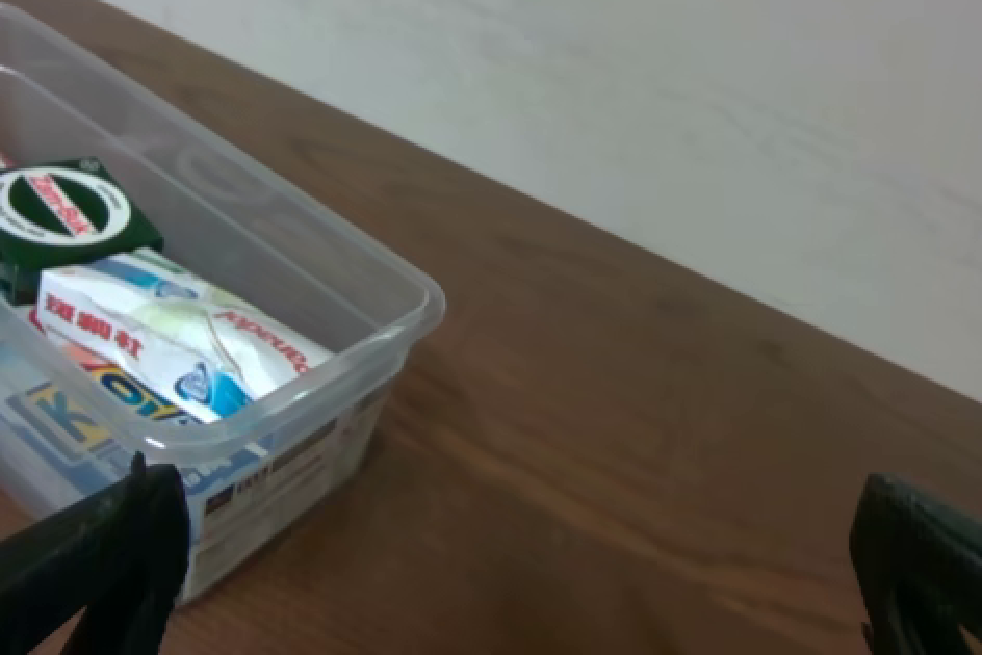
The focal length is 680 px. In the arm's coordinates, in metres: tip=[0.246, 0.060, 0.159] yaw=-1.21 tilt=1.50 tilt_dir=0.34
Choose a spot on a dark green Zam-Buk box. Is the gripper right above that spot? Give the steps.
Dark green Zam-Buk box: at (46, 217)
Where the gripper would land: below the picture
Error right in the picture ≈ -0.188 m
Error up in the picture ≈ 0.202 m
Picture right, in the arm's axes = (cos(yaw), sin(yaw)) = (cos(-1.21), sin(-1.21)) = (0.353, -0.936)
Picture up, in the arm's axes = (-sin(yaw), cos(yaw)) = (0.936, 0.353)
Move = error right × picture right + error up × picture up = -0.188 × (0.353, -0.936) + 0.202 × (0.936, 0.353) = (0.123, 0.247) m
Goal = tip + move = (0.246, 0.060) + (0.123, 0.247) = (0.369, 0.307) m
Distance to move = √(0.123² + 0.247²) = 0.276 m
Lined up (within 0.02 m)? 0.276 ≥ 0.02, so no
